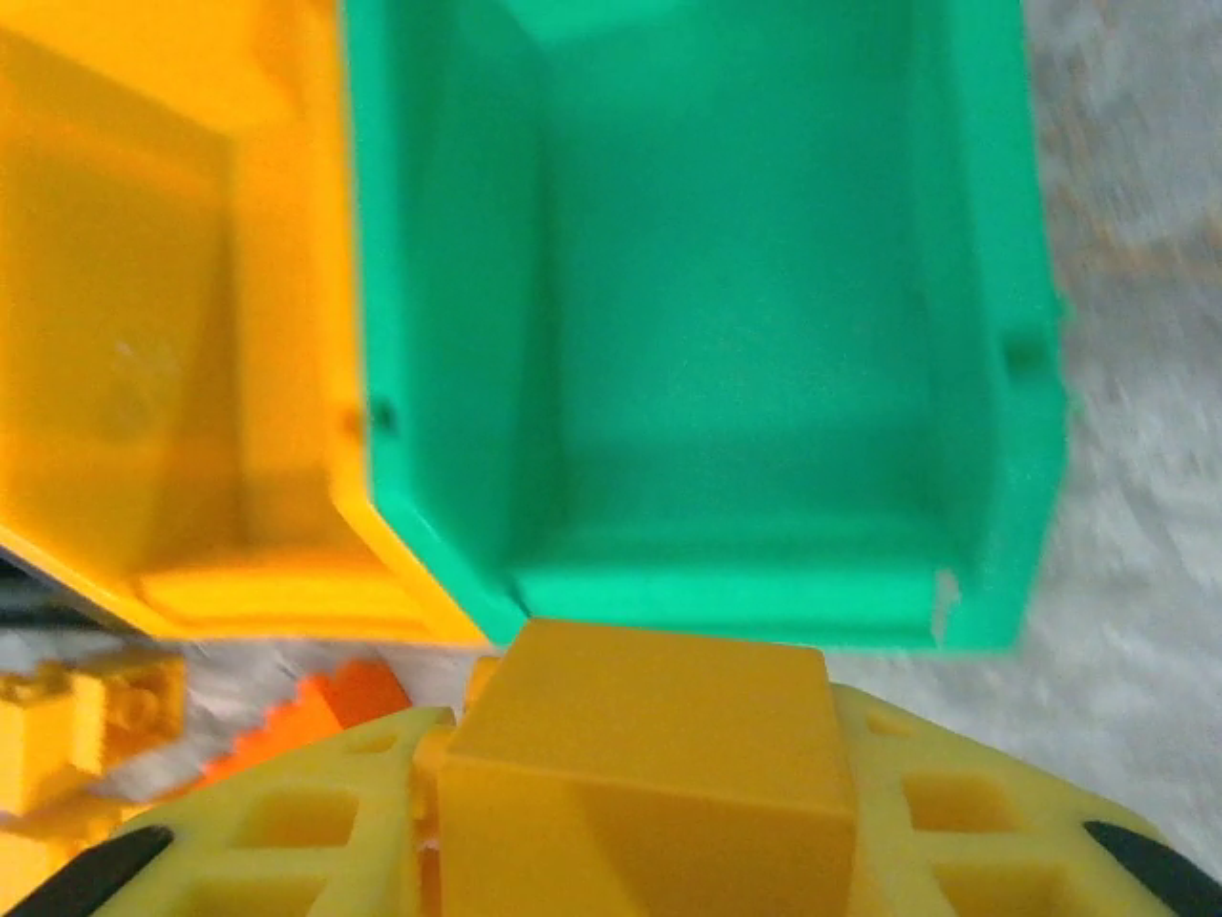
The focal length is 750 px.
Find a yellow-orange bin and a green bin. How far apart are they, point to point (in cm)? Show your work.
Yellow-orange bin: pixel (184, 411), depth ≈ 23.3 cm
Green bin: pixel (711, 304), depth ≈ 20.0 cm
Difference across the image ≈ 16.3 cm
Depth difference = 23.3 - 20.0 = 3.3 cm
Total distance = sqrt(difference across the image^2 + depth difference^2) = sqrt(16.3^2 + 3.3^2) = 16.6 cm
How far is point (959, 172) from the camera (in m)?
0.119
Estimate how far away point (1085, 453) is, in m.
0.174
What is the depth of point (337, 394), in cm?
15.0
